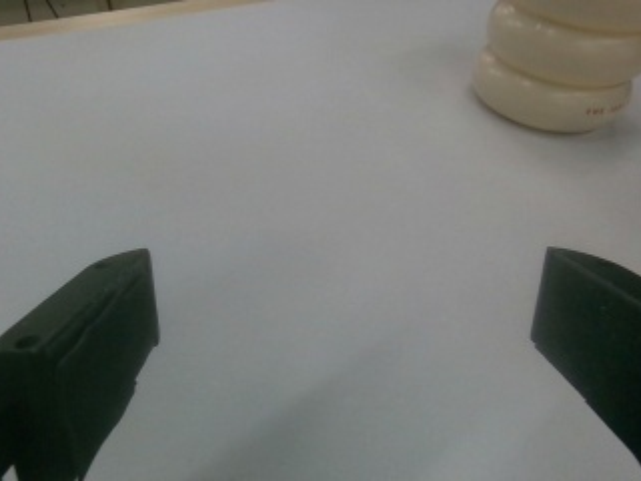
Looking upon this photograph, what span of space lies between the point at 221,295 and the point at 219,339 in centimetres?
2.1

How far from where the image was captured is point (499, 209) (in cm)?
23.3

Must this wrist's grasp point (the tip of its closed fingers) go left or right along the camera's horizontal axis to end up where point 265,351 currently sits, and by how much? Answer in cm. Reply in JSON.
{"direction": "left", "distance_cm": 2.6}

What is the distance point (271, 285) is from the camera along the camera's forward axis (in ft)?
0.607

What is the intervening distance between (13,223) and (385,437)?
18.8cm

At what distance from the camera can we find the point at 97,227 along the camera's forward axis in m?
0.198

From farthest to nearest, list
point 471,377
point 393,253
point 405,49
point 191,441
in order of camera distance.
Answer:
point 405,49
point 393,253
point 471,377
point 191,441

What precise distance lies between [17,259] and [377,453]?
0.167m

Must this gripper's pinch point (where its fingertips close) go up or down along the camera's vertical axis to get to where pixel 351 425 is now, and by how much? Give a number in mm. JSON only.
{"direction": "down", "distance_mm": 56}

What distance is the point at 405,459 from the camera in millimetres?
141

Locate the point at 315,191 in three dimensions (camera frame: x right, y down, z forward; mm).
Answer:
(-3, -26, 231)

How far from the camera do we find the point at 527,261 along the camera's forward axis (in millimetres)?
208

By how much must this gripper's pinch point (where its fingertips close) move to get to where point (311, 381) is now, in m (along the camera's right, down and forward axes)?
(-0.009, 0.045, 0.044)

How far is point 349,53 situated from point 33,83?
237mm

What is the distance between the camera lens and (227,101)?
0.288m

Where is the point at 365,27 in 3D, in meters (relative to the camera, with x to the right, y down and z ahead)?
(0.041, -0.197, 0.400)

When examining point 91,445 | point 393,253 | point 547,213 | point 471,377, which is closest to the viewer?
point 91,445

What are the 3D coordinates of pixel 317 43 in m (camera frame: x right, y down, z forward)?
(-0.003, -0.167, 0.366)

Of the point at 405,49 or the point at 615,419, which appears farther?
the point at 405,49

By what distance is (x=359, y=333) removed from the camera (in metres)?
0.172

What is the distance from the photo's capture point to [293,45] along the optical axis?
36.0 centimetres

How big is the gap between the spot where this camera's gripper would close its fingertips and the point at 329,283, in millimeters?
77

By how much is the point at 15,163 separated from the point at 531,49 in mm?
303

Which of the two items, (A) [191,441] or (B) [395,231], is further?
(B) [395,231]

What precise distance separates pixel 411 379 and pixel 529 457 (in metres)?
0.044

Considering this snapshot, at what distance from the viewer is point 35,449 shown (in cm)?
5.6

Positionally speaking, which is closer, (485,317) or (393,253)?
(485,317)
